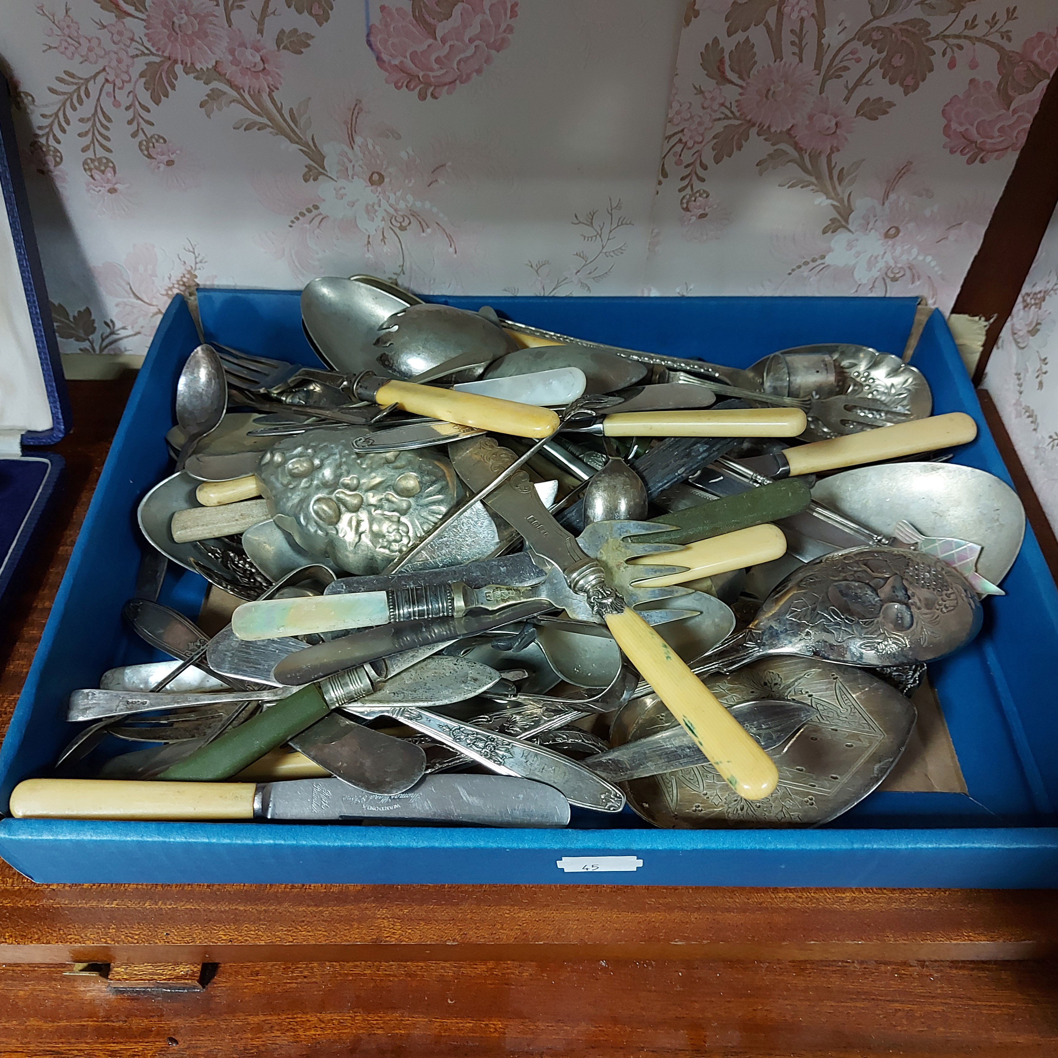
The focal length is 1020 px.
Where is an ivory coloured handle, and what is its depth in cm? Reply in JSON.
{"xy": [130, 799], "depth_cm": 42.0}
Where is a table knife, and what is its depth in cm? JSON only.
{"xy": [297, 800], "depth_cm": 42.4}
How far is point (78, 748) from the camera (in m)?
0.457
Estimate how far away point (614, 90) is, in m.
0.542
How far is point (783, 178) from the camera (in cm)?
58.6
